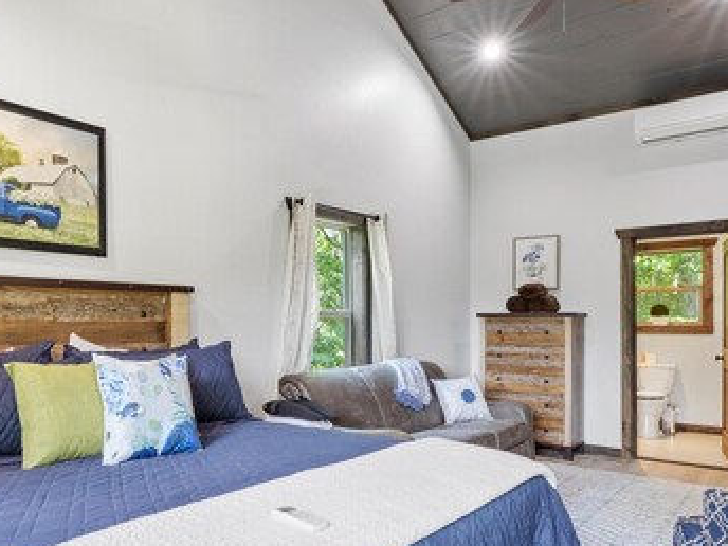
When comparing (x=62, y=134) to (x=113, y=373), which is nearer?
(x=113, y=373)

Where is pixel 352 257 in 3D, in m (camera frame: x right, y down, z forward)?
(-0.12, -0.12, 4.92)

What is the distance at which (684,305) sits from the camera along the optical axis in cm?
751

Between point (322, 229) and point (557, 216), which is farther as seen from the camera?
point (557, 216)

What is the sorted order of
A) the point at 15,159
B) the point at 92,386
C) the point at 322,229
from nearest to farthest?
the point at 92,386 < the point at 15,159 < the point at 322,229

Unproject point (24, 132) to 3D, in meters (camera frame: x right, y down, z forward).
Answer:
(-1.51, -0.63, 2.64)

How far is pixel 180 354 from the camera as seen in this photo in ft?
9.01

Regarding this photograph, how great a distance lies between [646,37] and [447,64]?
4.91 ft

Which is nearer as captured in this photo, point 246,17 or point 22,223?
point 22,223

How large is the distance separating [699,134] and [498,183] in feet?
5.42

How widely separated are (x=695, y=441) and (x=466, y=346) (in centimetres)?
255

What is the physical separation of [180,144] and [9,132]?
983mm

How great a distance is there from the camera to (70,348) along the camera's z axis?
2518 millimetres

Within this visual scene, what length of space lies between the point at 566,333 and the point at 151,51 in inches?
156

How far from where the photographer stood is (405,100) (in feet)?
17.8

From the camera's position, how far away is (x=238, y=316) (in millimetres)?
3671

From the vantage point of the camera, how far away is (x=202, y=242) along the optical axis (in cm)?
348

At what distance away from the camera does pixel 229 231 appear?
3.66 m

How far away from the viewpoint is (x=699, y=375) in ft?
23.8

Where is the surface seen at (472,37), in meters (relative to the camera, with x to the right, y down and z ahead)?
(0.84, -1.89, 5.35)

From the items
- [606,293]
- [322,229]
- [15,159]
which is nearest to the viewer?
[15,159]

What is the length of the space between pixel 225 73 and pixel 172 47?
389mm

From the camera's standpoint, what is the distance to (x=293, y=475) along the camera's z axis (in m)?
1.84
